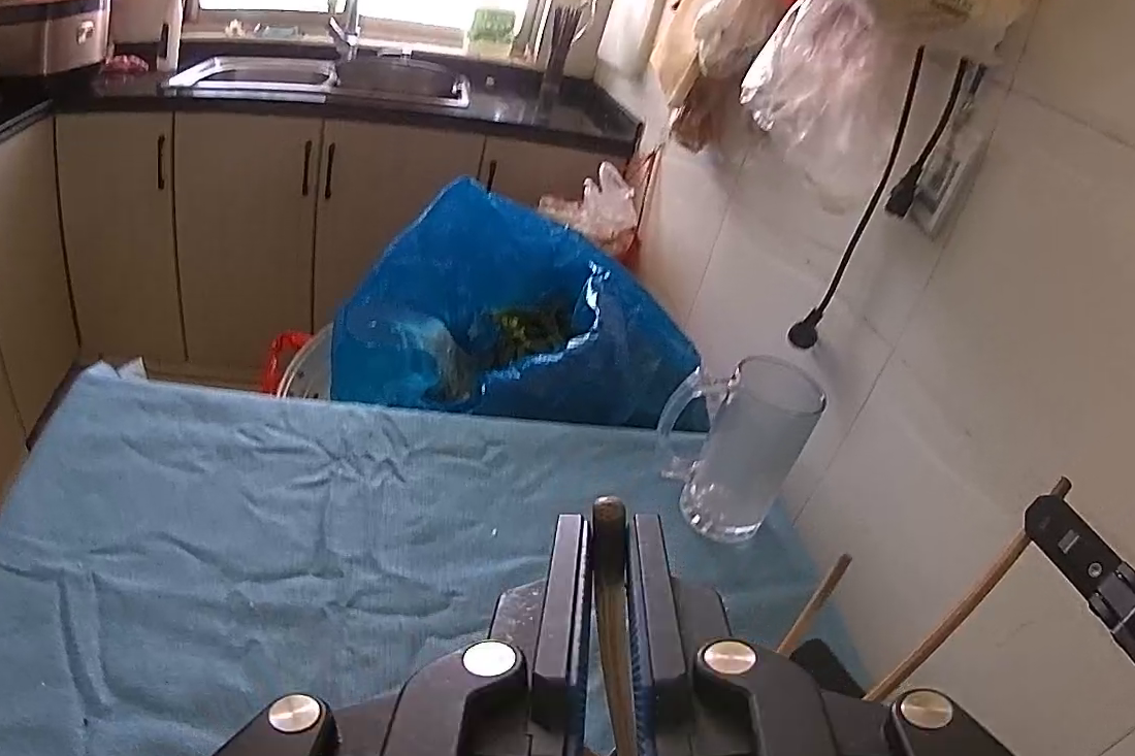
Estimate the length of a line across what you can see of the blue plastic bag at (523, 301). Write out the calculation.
True size ≈ 39.8 cm
Edge pixels: (360, 287), (667, 315)
Size in the image = √((667 − 360)² + (315 − 287)²) = 308 px
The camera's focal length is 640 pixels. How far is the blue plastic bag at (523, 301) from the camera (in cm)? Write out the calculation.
Distance from the camera = focal length × true size ÷ size in the image = 640 × 39.8 ÷ 308 = 82.7 cm
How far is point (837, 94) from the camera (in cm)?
62.3
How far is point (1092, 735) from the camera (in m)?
0.33
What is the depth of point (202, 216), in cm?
124.3
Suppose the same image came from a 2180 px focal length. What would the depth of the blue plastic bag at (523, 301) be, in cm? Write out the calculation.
Distance from the camera = focal length × true size ÷ size in the image = 2180 × 39.8 ÷ 308 = 281.7 cm
